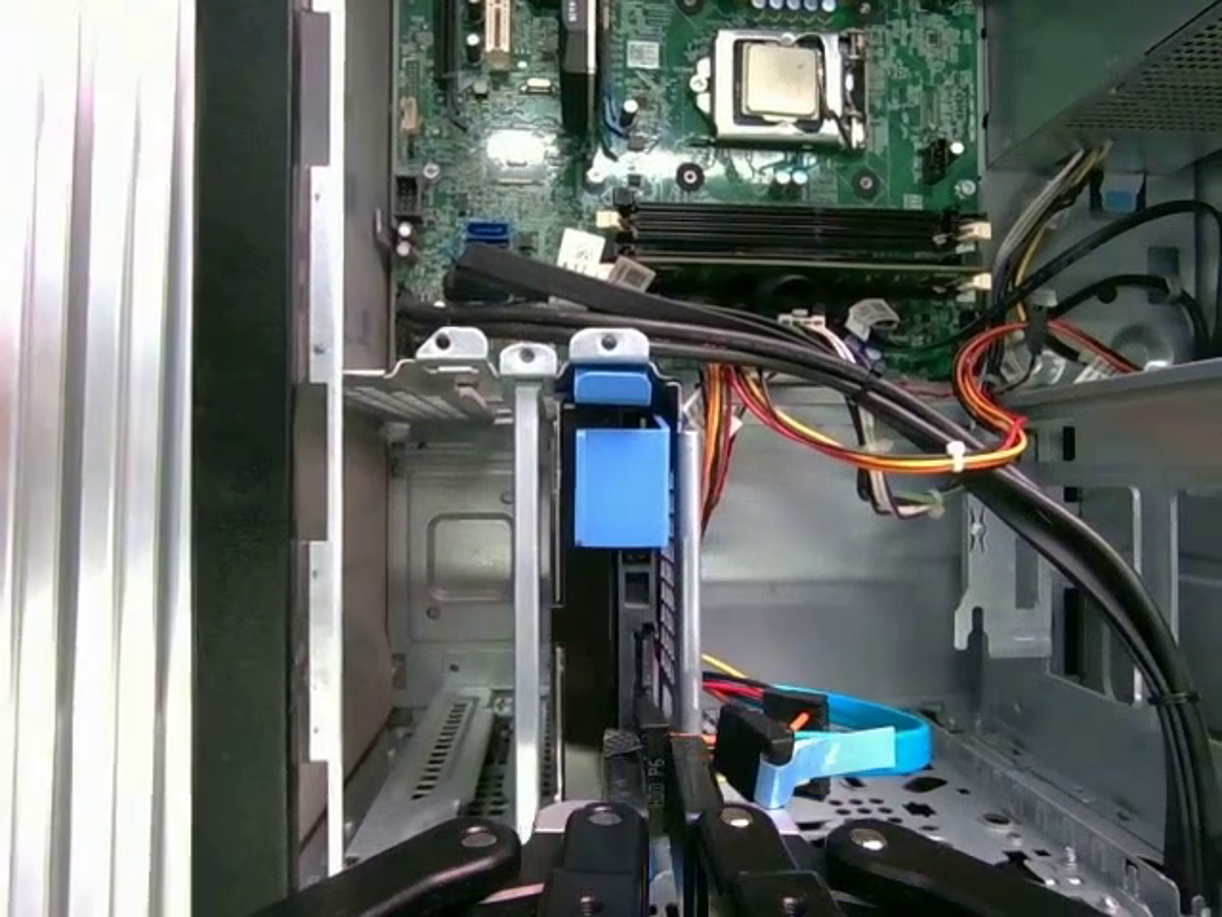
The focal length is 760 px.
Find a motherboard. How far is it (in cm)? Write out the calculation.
Pixel: (774, 153)
Endpoints: (396, 171), (978, 171)
Span in pixels = 978 - 396 = 582 px
Physical span ≈ 24.5 cm
Depth = focal length · physical span / span in pixels = 760 · 24.5 / 582 = 32.0 cm
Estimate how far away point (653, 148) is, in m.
0.310
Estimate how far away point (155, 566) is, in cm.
31.2
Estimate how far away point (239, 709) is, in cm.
14.4
